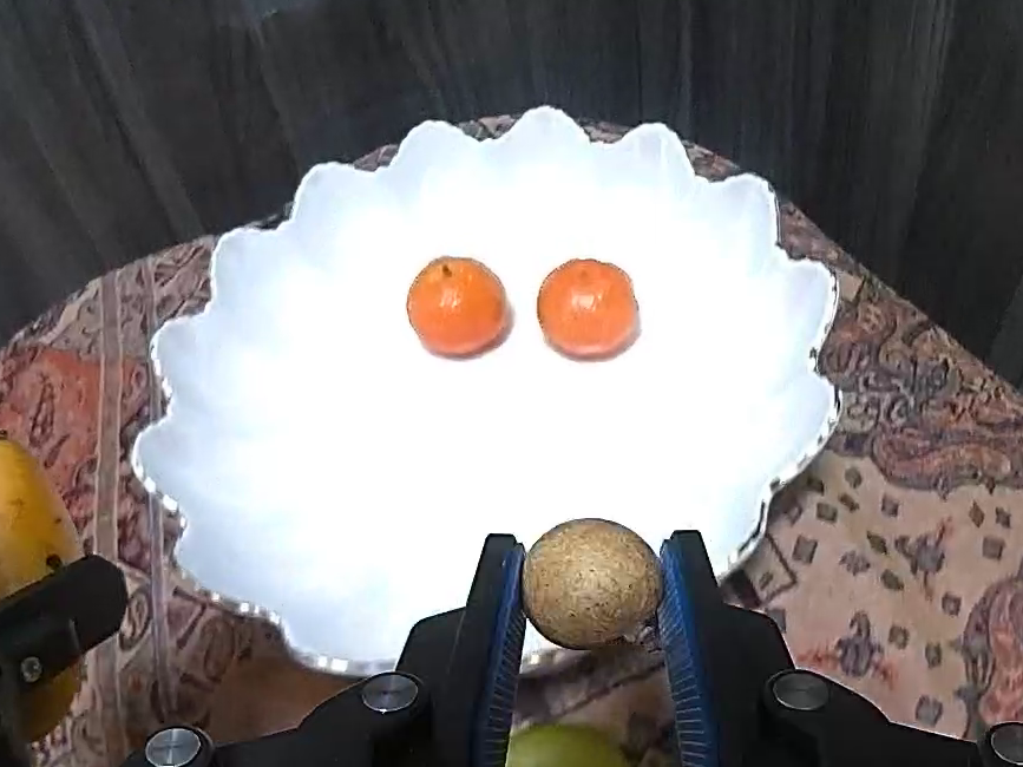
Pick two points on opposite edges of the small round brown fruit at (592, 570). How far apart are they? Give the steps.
Physical span: about 2.1 cm
Opposite edges: (592, 518), (592, 649)
Apparent span = 649 - 518 = 131 px
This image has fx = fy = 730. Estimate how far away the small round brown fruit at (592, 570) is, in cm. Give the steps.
Depth = focal length * physical span / apparent span = 730 * 2.1 / 131 = 11.7 cm
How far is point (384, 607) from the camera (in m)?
0.25
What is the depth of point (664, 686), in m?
0.24
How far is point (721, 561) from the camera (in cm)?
20.0
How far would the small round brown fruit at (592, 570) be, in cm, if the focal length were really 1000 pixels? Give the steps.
Depth = focal length * physical span / apparent span = 1000 * 2.1 / 131 = 16.0 cm
